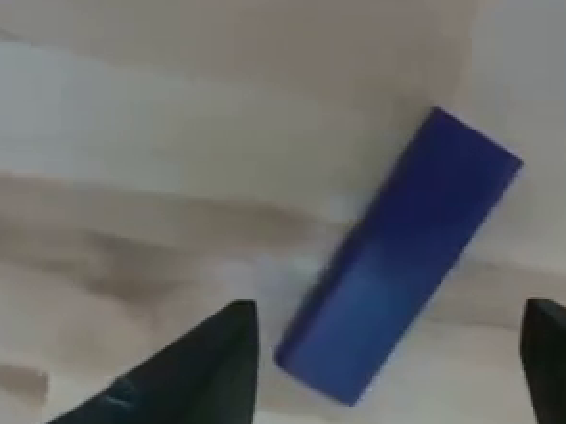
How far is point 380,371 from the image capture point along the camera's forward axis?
6.80 inches

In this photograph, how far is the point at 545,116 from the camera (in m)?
0.151

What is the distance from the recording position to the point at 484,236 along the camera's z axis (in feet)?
0.526

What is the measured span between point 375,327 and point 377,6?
7.8 cm

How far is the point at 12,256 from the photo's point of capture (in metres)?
0.177

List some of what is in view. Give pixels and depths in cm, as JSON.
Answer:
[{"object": "purple block", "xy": [403, 256], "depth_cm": 14.9}]

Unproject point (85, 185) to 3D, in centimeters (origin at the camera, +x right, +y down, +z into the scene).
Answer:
(-5.1, -0.7, 17.0)

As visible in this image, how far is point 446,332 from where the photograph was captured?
16.8 centimetres

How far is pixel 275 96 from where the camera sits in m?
0.158

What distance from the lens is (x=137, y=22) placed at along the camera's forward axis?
0.519 ft

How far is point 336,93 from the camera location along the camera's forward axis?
156 millimetres

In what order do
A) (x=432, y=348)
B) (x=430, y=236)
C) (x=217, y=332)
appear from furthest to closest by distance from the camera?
(x=432, y=348) > (x=430, y=236) > (x=217, y=332)

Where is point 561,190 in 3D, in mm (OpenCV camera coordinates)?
(72, -5, 155)

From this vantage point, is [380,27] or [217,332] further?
[380,27]

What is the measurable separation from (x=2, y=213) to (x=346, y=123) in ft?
0.311

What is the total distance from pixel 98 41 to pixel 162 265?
0.059m

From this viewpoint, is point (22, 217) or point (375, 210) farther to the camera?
point (22, 217)
